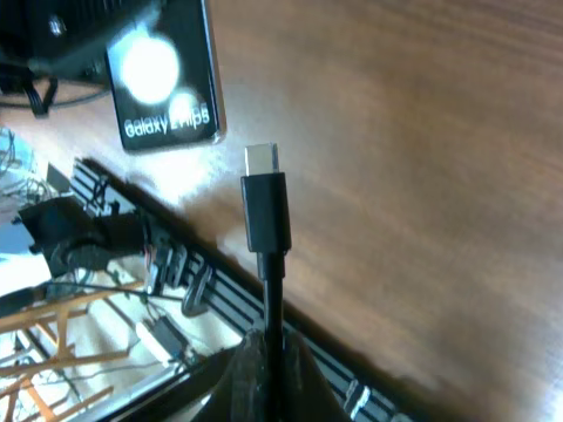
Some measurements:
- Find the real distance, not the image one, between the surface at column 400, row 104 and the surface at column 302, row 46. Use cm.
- 12.6 cm
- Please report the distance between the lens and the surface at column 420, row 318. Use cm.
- 36.3 cm
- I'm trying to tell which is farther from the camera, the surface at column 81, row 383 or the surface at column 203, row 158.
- The surface at column 81, row 383
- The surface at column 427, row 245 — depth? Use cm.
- 35.1 cm
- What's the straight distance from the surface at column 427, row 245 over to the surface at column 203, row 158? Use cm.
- 29.3 cm
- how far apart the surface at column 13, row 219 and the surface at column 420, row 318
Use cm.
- 44.4 cm
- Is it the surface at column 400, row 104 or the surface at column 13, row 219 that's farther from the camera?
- The surface at column 13, row 219
